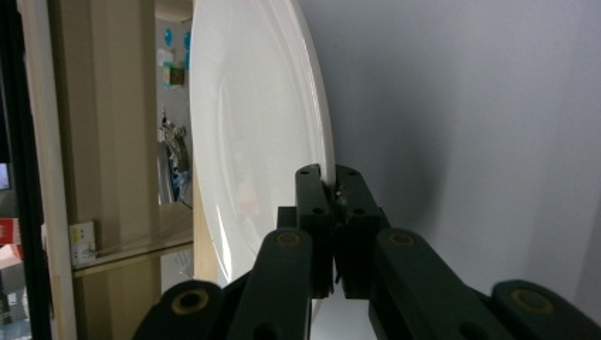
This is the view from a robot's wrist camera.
Report the depth value at the spot at pixel column 6, row 225. Report lengths in millimeters.
Answer:
1316mm
Report the depth value at the spot at pixel column 566, row 221. Report lengths in millimeters.
Answer:
93mm
Report the depth value at the spot at pixel column 492, row 125. Report lengths in millimeters.
Answer:
106mm
Report the depth value at the spot at pixel column 214, row 142. Report lengths in millimeters.
Answer:
249mm
Report the depth value at the spot at pixel column 61, row 309. Report lengths in millimeters.
Answer:
988mm
Report the depth value at the spot at pixel column 226, row 99. Report lengths in millimeters.
Answer:
230mm
From the camera, how far is the spot at pixel column 135, row 82 (millimeters)?
Answer:
1178mm
